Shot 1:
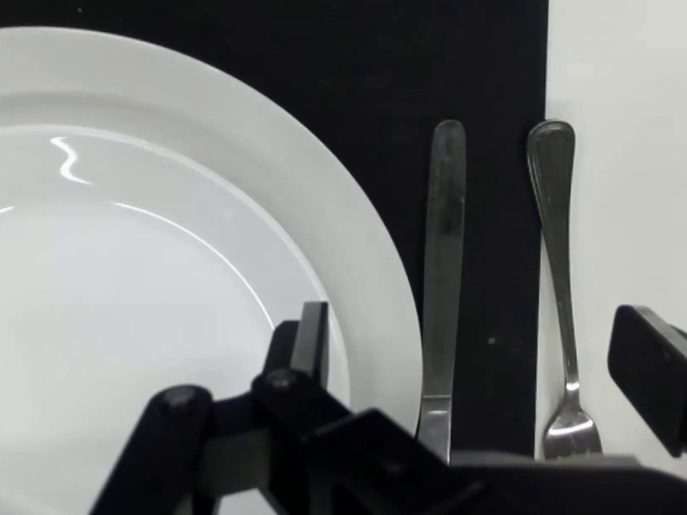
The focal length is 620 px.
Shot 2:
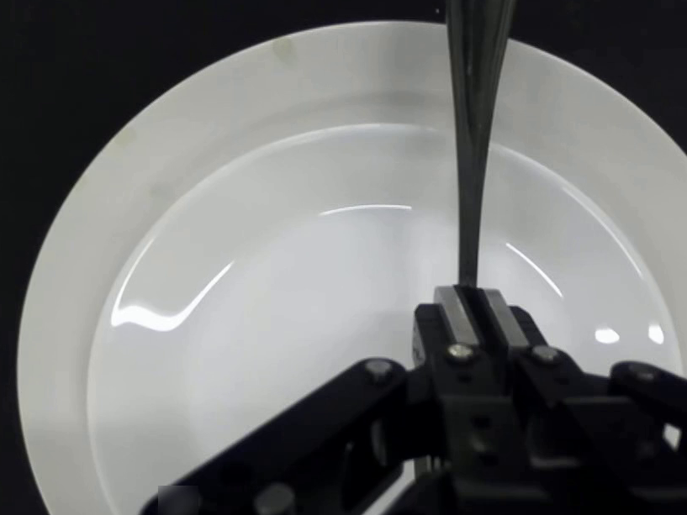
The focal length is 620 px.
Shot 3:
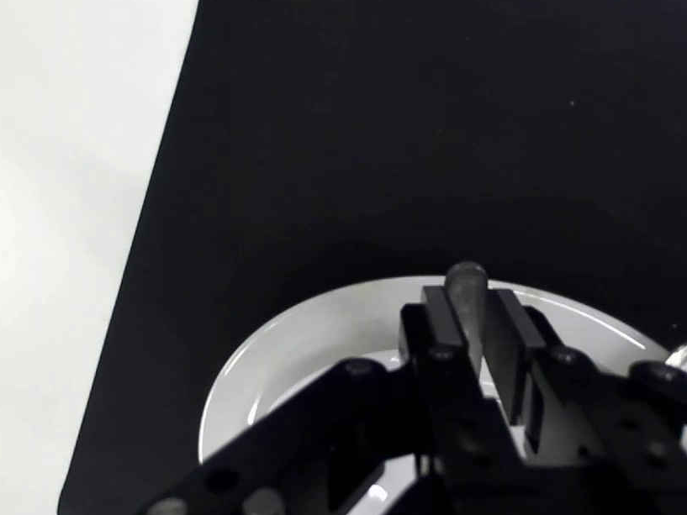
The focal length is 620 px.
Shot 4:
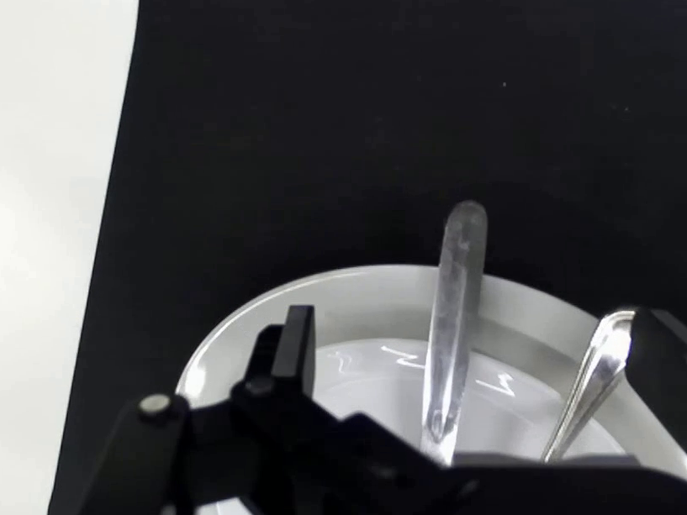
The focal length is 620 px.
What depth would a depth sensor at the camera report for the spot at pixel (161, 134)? 256mm.
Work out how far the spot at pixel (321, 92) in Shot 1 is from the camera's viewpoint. 221mm.
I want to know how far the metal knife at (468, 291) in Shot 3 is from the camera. 170mm.
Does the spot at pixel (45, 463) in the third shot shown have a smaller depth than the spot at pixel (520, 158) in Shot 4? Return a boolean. False
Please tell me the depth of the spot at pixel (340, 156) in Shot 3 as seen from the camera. 240mm.
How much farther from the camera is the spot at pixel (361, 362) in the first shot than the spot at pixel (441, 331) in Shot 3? 83mm.
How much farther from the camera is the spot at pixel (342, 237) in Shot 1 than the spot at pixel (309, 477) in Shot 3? 114mm.
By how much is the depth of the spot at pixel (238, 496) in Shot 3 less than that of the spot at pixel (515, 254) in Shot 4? 138mm.
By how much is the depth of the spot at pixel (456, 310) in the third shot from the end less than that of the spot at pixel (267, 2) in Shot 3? 73mm.
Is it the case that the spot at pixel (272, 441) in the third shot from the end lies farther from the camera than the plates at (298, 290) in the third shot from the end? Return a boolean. False
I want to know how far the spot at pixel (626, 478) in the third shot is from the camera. 89mm.
